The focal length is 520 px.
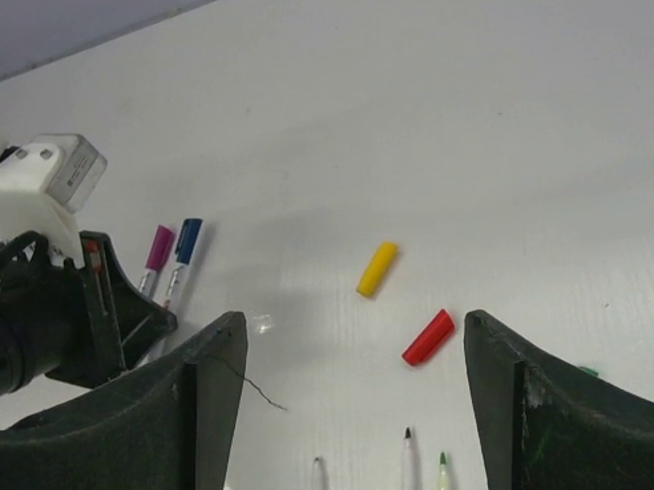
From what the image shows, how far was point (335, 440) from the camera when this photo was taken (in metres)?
0.336

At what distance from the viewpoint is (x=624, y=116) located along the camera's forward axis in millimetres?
347

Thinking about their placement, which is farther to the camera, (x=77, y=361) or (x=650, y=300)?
(x=77, y=361)

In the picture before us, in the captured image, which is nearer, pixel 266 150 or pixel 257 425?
pixel 257 425

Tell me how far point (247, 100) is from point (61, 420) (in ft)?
1.530

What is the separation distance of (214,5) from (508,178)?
414 millimetres

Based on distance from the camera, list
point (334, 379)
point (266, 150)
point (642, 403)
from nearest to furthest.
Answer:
point (642, 403) → point (334, 379) → point (266, 150)

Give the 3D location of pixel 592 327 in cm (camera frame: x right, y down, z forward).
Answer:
(15.9, 4.9, 30.0)

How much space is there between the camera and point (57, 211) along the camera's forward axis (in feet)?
0.950

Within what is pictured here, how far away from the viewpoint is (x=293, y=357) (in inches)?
14.76

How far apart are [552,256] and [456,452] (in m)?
0.137

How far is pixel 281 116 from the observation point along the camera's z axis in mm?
484

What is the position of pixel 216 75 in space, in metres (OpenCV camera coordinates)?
(-0.113, -0.174, 0.549)

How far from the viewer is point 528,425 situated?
3.57 inches

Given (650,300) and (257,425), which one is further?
(257,425)

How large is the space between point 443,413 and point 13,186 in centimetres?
27.6

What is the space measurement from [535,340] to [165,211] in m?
0.343

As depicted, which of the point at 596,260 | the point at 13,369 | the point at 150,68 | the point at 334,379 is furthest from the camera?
the point at 150,68

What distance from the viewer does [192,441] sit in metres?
0.101

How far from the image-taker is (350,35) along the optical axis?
0.492 metres

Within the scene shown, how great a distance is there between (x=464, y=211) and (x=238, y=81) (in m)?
0.281

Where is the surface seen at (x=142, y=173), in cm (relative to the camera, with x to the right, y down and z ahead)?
(-18.1, -7.0, 52.9)

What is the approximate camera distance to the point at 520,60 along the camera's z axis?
40.1 cm
